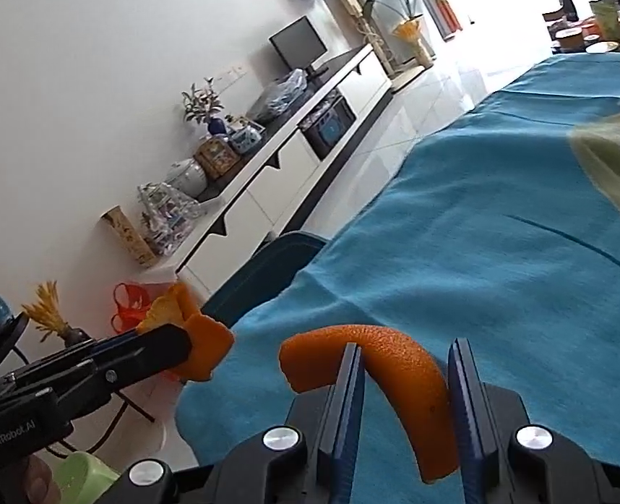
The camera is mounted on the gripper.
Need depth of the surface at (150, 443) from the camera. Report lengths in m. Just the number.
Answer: 1.431
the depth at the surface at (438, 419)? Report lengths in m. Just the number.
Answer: 0.102
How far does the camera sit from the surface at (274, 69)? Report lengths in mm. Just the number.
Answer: 2439
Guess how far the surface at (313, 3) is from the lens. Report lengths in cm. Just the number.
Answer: 273.4
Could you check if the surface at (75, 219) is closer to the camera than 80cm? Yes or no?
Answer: No
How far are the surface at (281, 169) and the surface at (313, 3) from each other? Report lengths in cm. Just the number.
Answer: 154.3
